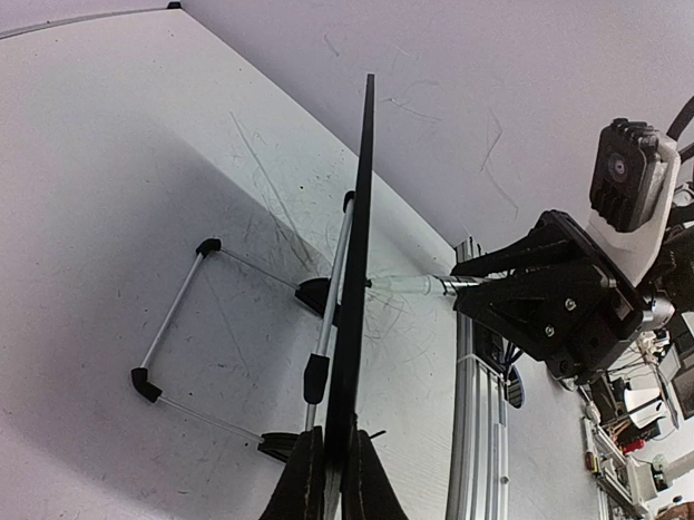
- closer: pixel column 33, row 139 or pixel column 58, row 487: pixel column 58, row 487
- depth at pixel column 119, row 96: 13.4 in
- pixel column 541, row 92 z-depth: 21.2 in
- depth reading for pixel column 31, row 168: 9.1 in
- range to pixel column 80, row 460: 6.5 in
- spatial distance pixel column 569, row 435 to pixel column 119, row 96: 37.7 in
